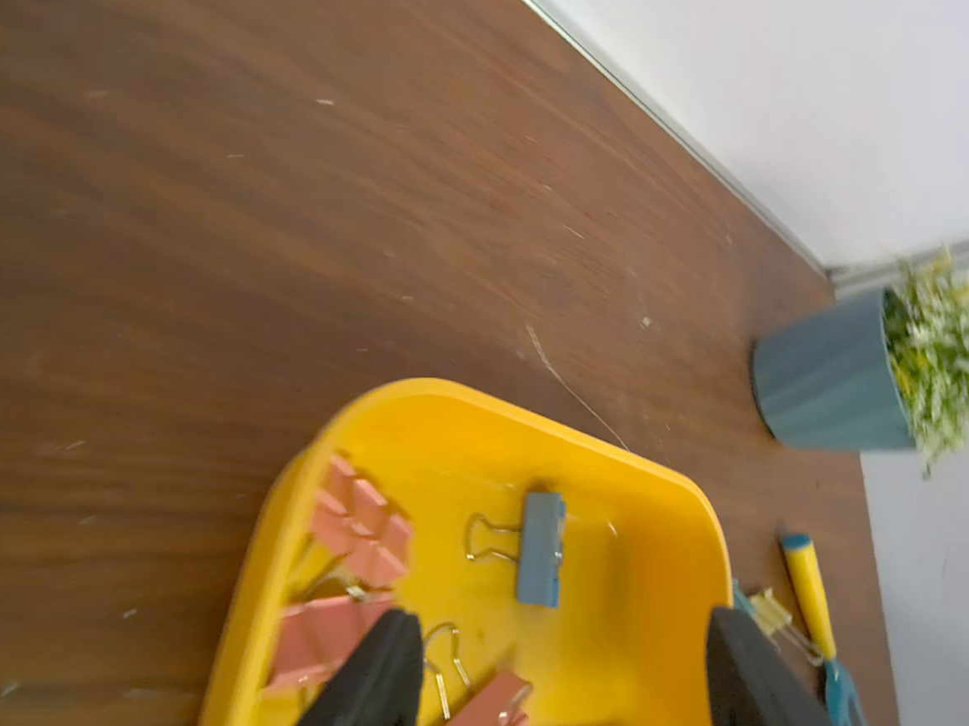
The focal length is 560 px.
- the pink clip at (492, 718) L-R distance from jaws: 2.9 cm left
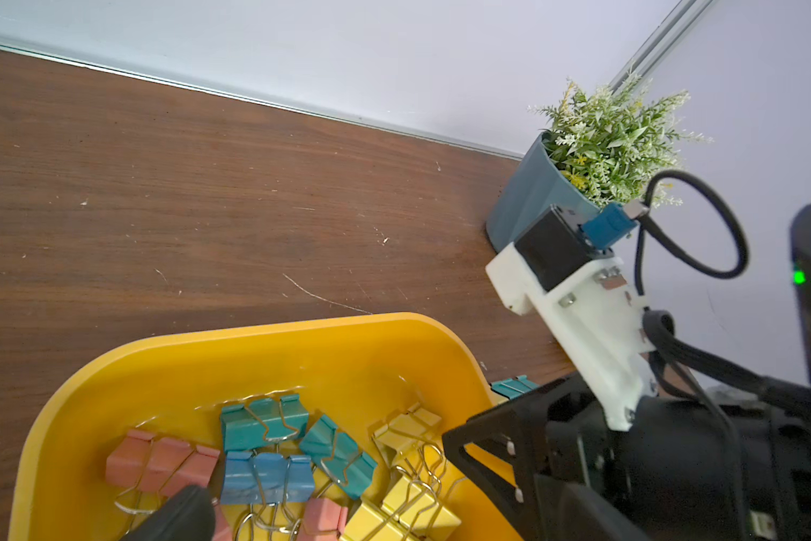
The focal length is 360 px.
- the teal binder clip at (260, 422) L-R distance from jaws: 7.7 cm left
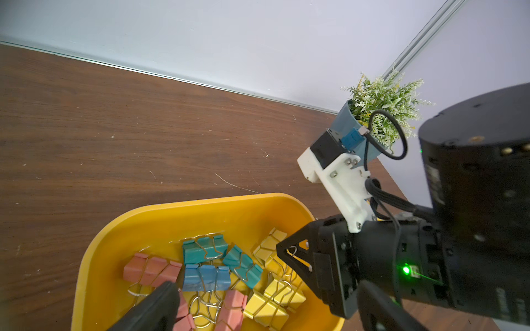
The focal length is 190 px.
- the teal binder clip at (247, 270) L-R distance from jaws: 2.3 cm left
